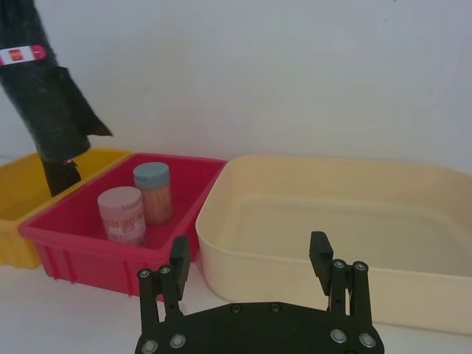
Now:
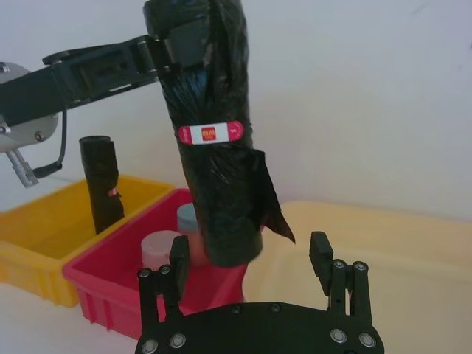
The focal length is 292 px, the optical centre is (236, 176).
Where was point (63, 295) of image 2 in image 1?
[23, 257]
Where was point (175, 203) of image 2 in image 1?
[132, 164]
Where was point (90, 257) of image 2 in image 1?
[47, 216]
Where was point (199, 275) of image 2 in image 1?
[160, 229]
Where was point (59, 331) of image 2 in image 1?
[22, 289]
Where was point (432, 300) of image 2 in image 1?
[370, 230]
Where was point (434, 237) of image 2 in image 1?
[372, 178]
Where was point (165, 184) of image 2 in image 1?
[122, 151]
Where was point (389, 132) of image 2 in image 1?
[329, 84]
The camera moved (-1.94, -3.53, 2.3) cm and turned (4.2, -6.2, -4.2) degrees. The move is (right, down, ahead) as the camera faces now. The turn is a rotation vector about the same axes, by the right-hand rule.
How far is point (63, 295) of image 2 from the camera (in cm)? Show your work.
Match in image 1: (23, 257)
Lens distortion: small
Corrected for the turn = (23, 257) rotated by (-4.2, 6.2, 4.2) degrees = (59, 260)
Shift in y = 260 - 295 = -35 px
Pixels from centre = 260 - 176 = 84 px
Depth = (focal length · move down - pixels from centre · move ahead) / shift = (292 · (-3.53) - 84 · 2.3) / (-35) = (-1030.76 - 193.2) / (-35) = -1223.96 / (-35) = 35.0 cm
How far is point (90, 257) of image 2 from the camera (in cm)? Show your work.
Match in image 1: (47, 216)
Lens distortion: small
Corrected for the turn = (47, 216) rotated by (-4.2, 6.2, 4.2) degrees = (84, 223)
Shift in y = 223 - 257 = -34 px
Pixels from centre = 223 - 176 = 47 px
Depth = (focal length · move down - pixels from centre · move ahead) / shift = (292 · (-3.53) - 47 · 2.3) / (-34) = (-1030.76 - 108.1) / (-34) = -1138.86 / (-34) = 33.5 cm
